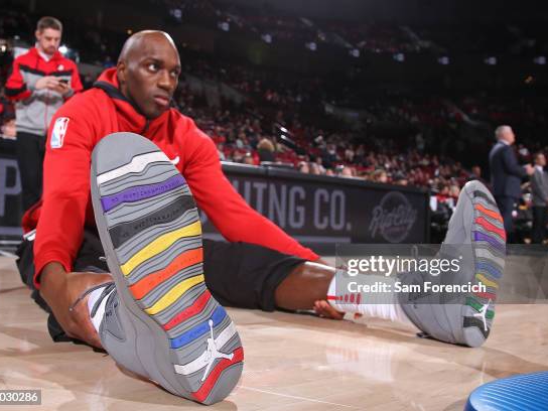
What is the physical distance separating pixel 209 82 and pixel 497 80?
9.95m

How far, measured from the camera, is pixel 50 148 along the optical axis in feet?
5.34

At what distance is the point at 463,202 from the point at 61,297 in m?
0.91

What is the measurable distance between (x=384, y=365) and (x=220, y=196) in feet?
3.09

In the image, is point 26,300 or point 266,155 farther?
point 266,155

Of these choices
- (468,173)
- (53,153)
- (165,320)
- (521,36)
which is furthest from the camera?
(521,36)

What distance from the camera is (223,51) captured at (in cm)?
1919

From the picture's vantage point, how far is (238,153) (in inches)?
391

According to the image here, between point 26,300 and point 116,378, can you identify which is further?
point 26,300

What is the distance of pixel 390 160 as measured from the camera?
17.5 m

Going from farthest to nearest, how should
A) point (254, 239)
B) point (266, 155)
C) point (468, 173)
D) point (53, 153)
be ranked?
point (468, 173), point (266, 155), point (254, 239), point (53, 153)

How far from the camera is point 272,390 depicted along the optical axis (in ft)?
3.49

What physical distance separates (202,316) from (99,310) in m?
0.32

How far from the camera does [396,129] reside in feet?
65.7

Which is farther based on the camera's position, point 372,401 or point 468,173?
point 468,173

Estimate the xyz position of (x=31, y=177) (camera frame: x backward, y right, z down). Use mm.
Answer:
(-3258, -1242, -142)

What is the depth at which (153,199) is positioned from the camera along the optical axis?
3.27 feet

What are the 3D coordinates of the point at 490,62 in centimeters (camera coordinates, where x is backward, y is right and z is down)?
(-2087, 715, -472)

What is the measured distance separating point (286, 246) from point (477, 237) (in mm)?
727

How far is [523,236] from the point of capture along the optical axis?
8079 mm

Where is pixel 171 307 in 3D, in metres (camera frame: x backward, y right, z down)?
(-0.94, -0.15, 0.15)

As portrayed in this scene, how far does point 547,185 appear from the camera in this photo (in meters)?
6.82

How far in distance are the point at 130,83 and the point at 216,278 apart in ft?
2.05
